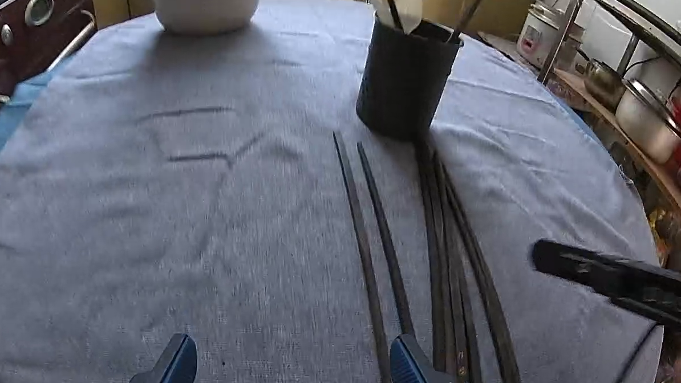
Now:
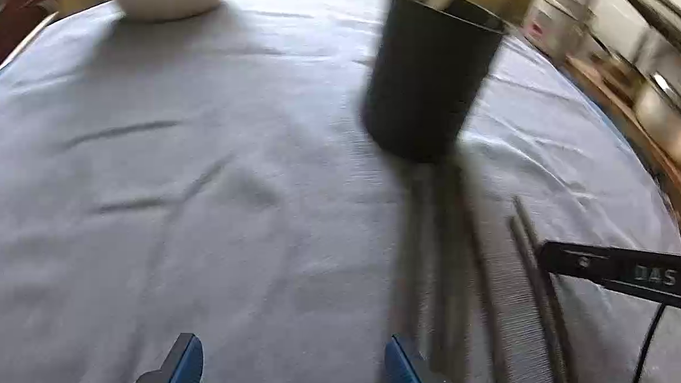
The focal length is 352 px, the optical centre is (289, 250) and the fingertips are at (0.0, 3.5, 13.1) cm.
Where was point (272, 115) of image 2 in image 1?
[293, 107]
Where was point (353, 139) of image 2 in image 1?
[353, 126]
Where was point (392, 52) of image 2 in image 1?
[376, 63]
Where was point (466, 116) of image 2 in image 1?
[436, 110]
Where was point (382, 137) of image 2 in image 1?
[372, 123]
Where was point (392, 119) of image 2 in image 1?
[379, 110]
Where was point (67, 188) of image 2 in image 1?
[144, 148]
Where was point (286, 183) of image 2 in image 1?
[306, 149]
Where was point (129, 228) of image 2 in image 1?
[197, 171]
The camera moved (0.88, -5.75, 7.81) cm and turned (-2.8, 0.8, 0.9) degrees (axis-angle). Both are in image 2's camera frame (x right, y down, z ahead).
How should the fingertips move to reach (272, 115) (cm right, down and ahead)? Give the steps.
In image 1: (293, 107)
Lens distortion: too large to triangulate
Depth ≈ 22.3 cm
Right of the camera ≈ -1.2 cm
Down from the camera ≈ -9.0 cm
Offset = (right, down, depth) - fingertips = (-1.2, -9.0, 22.3) - (0.0, 3.5, 13.1) = (-1.2, -12.5, 9.2) cm
Between the fingers? no
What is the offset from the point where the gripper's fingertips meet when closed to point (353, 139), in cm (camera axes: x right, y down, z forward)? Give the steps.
In image 1: (353, 126)
Lens distortion: too large to triangulate
Depth ≈ 21.6 cm
Right of the camera ≈ 4.1 cm
Down from the camera ≈ -7.1 cm
Offset = (right, down, depth) - fingertips = (4.1, -7.1, 21.6) - (0.0, 3.5, 13.1) = (4.1, -10.6, 8.5) cm
Between the fingers? no
